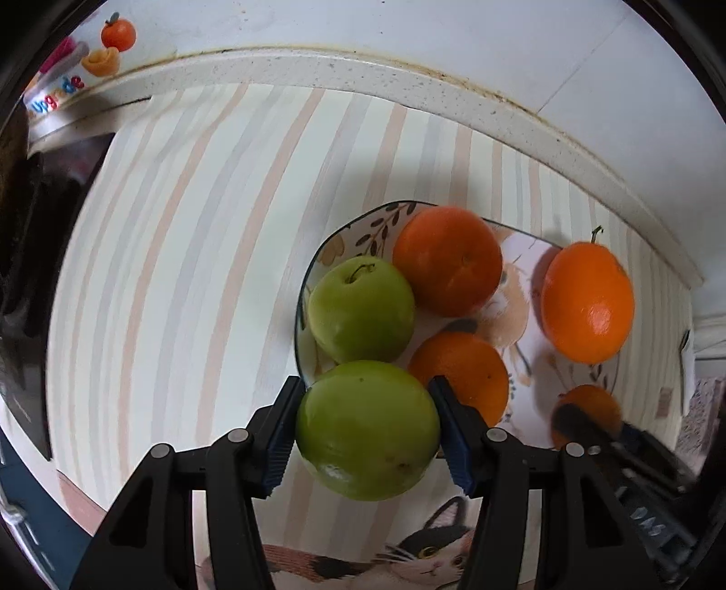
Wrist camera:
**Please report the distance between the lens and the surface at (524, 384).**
185 millimeters.

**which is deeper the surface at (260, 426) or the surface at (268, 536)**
The surface at (268, 536).

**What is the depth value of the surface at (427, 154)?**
206 millimeters.

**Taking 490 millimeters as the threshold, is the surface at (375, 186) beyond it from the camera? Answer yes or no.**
No.

